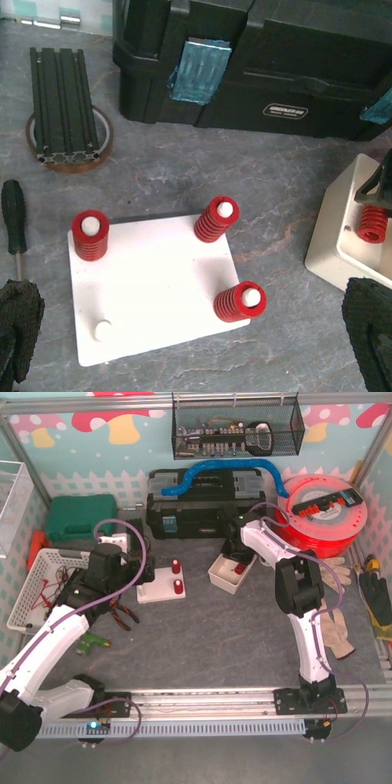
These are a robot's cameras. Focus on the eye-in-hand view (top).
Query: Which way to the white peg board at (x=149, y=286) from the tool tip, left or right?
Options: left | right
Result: left
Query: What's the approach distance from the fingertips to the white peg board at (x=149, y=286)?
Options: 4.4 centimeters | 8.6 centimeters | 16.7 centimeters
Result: 16.7 centimeters
